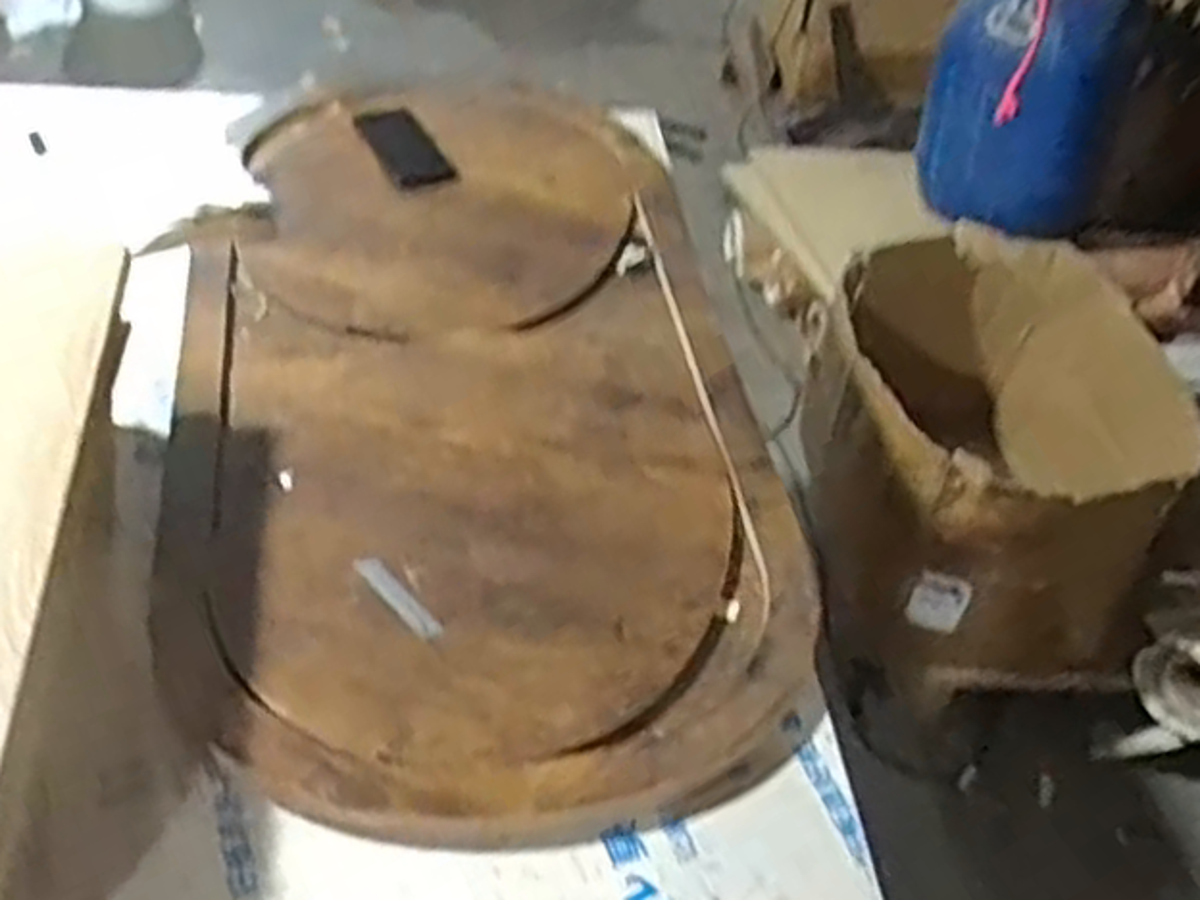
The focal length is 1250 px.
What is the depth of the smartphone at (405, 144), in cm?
156.6
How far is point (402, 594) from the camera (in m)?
1.02
